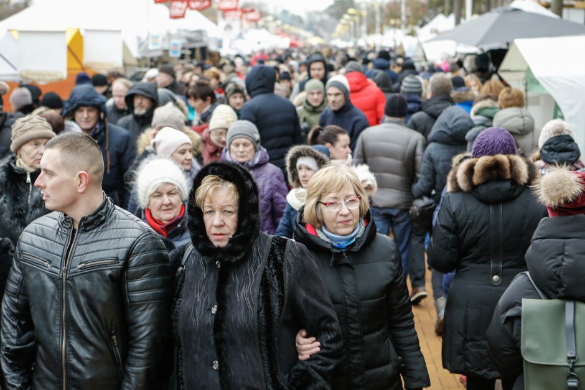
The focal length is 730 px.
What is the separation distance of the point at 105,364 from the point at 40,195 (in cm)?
217

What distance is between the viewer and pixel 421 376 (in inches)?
140

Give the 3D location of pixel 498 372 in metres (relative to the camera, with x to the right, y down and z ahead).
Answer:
(1.22, 1.06, 4.35)

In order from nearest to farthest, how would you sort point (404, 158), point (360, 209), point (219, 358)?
point (219, 358) → point (360, 209) → point (404, 158)

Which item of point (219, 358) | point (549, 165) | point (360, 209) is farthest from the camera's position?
point (549, 165)

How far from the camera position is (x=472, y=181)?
14.4ft

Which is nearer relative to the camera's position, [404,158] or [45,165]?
[45,165]

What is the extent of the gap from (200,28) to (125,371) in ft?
68.6

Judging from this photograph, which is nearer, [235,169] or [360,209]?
[235,169]

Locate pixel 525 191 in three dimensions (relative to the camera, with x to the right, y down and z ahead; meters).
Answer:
(1.40, -0.02, 4.39)

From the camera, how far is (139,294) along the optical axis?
9.59 ft

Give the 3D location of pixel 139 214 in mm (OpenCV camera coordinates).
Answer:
(-1026, 130, 4910)

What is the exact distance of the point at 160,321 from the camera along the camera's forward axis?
2967mm

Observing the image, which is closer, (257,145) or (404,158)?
(257,145)

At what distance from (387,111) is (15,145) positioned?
3.84 meters

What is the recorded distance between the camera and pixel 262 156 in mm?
6043

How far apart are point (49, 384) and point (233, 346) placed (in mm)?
761

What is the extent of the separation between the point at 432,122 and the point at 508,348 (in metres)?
5.59

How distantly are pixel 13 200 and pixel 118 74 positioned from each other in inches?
341

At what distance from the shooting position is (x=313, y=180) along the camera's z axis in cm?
368

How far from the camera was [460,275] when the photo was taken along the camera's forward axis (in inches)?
178

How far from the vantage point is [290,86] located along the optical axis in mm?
15133

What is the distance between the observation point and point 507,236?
4363 mm
